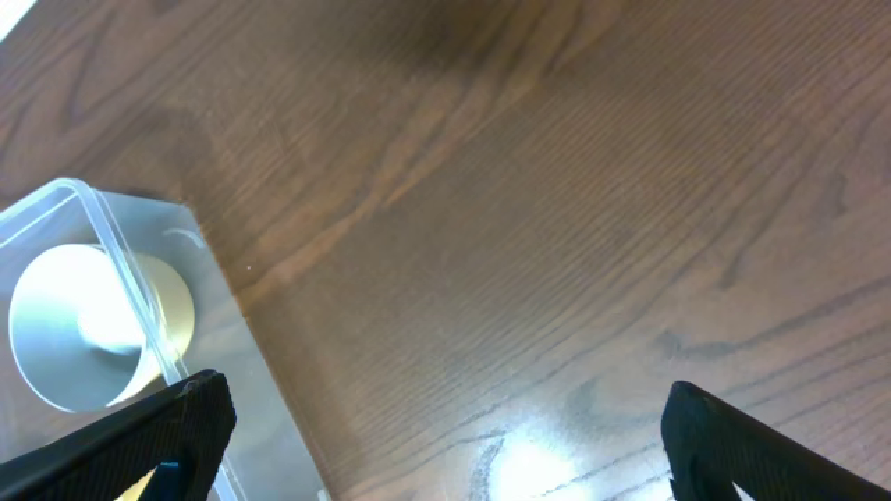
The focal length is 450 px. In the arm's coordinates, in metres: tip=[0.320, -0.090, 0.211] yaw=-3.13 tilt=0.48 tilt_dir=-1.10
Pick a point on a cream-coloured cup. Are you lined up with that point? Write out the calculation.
Cream-coloured cup: at (88, 363)
Going straight down, the gripper lands at: (514, 298)
Gap right in the image ≈ -0.328 m
Gap up in the image ≈ -0.057 m
Image right, in the arm's axes = (cos(yaw), sin(yaw)) = (cos(-3.13), sin(-3.13)) = (-1.000, -0.012)
Image up, in the arm's axes = (-sin(yaw), cos(yaw)) = (0.012, -1.000)
Move = gap right × image right + gap up × image up = -0.328 × (-1.000, -0.012) + (-0.057) × (0.012, -1.000) = (0.327, 0.061) m
New position = tip + move = (0.320, -0.090) + (0.327, 0.061) = (0.647, -0.029) m
Length of the move = √(0.327² + 0.061²) = 0.333 m
Lined up (within 0.02 m)? 0.333 ≥ 0.02, so no
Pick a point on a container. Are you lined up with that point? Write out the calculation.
Container: at (134, 227)
Going straight down, the gripper lands at: (514, 298)
Gap right in the image ≈ -0.258 m
Gap up in the image ≈ 0.048 m
Image right, in the arm's axes = (cos(yaw), sin(yaw)) = (cos(-3.13), sin(-3.13)) = (-1.000, -0.012)
Image up, in the arm's axes = (-sin(yaw), cos(yaw)) = (0.012, -1.000)
Move = gap right × image right + gap up × image up = -0.258 × (-1.000, -0.012) + 0.048 × (0.012, -1.000) = (0.259, -0.045) m
New position = tip + move = (0.320, -0.090) + (0.259, -0.045) = (0.579, -0.135) m
Length of the move = √(0.259² + (-0.045)²) = 0.263 m
Lined up (within 0.02 m)? 0.263 ≥ 0.02, so no
